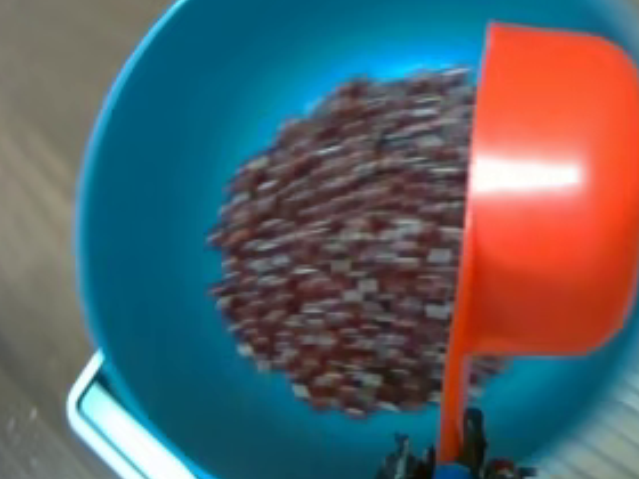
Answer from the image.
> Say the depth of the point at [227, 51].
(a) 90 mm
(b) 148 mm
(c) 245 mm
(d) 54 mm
c
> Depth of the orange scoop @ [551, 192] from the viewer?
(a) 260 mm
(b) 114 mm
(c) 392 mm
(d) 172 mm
b
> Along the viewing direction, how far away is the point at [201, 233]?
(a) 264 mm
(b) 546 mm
a
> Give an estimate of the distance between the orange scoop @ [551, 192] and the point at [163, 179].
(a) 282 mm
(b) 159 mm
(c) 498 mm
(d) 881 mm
b
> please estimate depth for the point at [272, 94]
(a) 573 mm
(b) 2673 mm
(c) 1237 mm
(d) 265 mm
d
